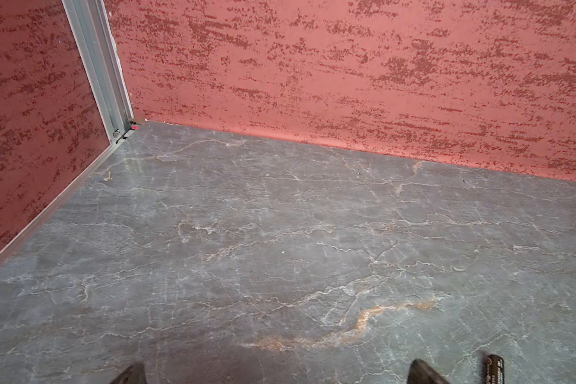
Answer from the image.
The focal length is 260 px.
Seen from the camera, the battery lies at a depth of 7.7 inches.
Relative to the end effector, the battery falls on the right.
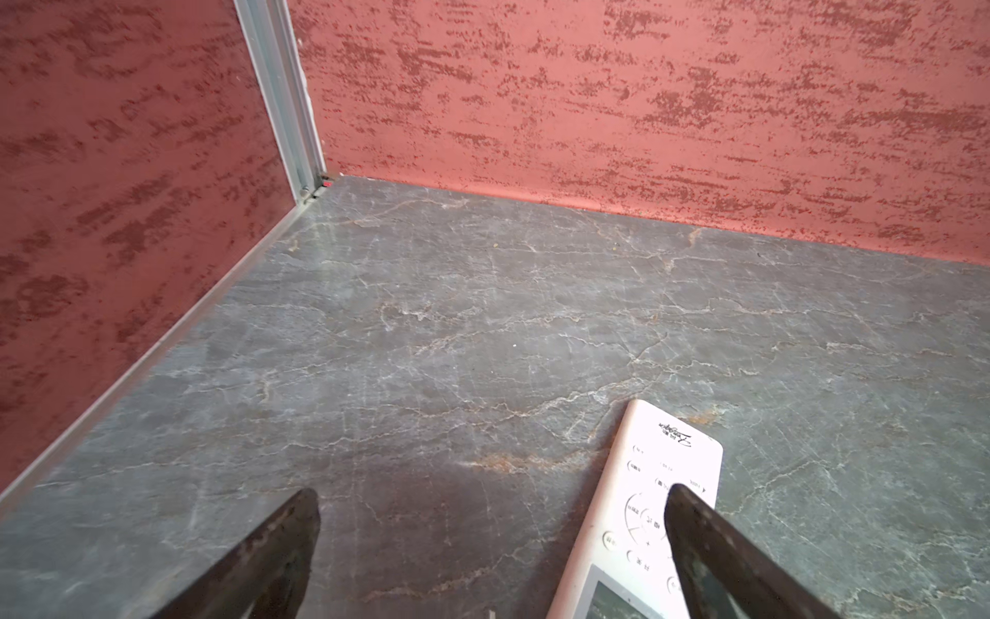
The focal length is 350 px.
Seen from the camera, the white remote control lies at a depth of 6.1 inches.
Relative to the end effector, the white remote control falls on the right.
